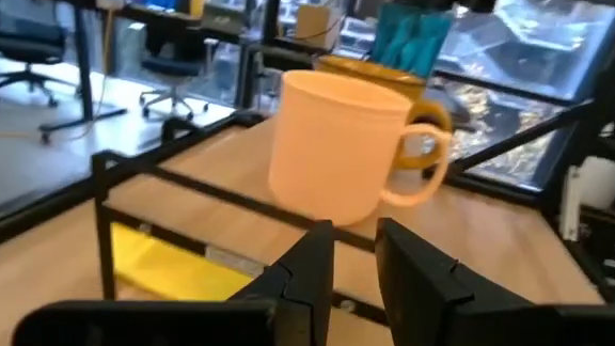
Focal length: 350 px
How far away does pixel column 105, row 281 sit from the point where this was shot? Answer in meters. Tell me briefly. Estimated at 0.24 m.
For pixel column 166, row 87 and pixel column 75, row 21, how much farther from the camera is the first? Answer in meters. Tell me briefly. Estimated 0.55 m.
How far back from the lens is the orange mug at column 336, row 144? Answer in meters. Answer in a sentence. The camera is 0.21 m from the orange mug at column 336, row 144.
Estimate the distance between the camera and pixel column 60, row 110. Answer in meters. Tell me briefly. 2.46 m.
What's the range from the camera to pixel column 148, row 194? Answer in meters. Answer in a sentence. The camera is 0.23 m from pixel column 148, row 194.
